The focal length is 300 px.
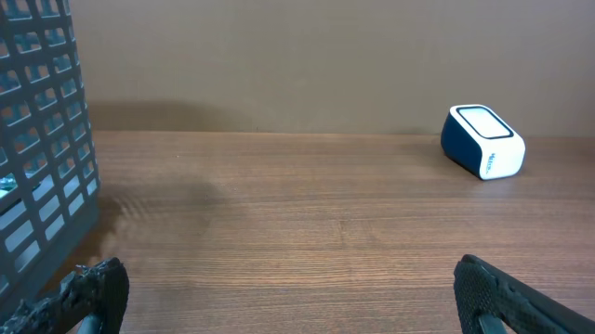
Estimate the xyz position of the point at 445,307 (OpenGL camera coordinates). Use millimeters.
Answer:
(45, -43, -91)

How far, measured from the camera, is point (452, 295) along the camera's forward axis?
88 mm

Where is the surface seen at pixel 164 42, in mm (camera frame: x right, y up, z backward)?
(-239, 224, -534)

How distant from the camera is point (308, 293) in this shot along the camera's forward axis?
0.289 metres

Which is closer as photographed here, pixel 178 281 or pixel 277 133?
pixel 178 281

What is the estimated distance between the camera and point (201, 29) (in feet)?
1.721

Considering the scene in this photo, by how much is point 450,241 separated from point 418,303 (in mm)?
108

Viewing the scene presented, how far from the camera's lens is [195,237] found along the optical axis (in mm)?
350

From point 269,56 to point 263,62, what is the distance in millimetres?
16

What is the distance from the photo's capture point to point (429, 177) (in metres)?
0.485

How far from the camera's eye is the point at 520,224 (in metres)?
0.390

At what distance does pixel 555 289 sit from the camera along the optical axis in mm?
301

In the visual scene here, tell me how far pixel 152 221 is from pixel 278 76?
1.125ft

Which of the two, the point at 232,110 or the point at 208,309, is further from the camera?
the point at 232,110

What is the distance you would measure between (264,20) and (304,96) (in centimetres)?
15.4

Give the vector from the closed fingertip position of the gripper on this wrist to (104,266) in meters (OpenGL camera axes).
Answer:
(-0.050, 0.007, 0.016)

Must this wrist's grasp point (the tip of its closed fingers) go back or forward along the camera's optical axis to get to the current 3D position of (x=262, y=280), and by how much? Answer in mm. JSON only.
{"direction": "forward", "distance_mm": 204}

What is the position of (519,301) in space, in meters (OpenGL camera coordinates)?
(0.050, -0.031, -0.068)

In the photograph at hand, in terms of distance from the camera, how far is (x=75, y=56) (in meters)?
0.294

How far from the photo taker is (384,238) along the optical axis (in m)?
0.359

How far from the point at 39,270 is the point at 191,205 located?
167 millimetres

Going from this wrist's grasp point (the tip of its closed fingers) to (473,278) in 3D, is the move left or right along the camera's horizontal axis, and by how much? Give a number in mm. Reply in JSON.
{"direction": "right", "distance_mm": 49}

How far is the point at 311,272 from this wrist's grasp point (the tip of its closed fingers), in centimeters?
22.9

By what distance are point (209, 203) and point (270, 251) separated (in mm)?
122

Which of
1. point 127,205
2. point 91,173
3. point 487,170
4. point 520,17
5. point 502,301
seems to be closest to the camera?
point 502,301

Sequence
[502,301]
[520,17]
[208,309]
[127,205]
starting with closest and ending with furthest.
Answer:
1. [502,301]
2. [208,309]
3. [127,205]
4. [520,17]

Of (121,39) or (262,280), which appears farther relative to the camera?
(121,39)
